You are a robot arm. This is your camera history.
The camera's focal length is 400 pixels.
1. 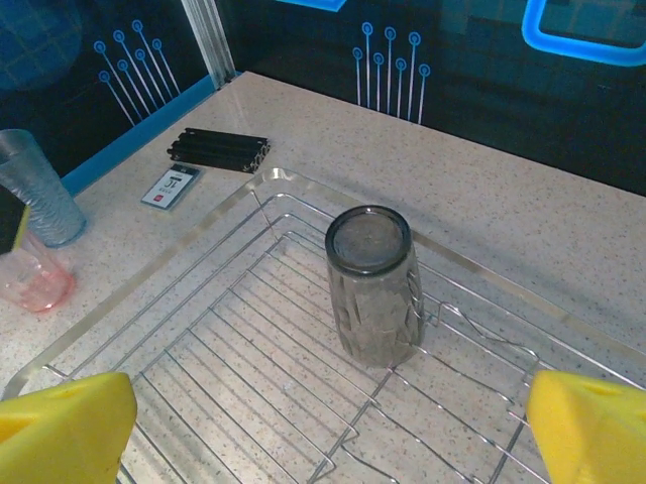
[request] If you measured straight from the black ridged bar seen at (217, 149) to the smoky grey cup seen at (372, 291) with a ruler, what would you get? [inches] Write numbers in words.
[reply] Seventeen inches.
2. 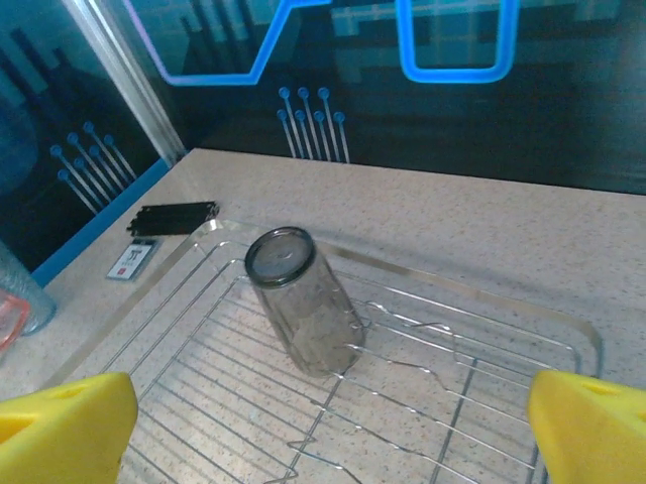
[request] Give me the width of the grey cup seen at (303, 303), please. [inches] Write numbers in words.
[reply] Three inches.
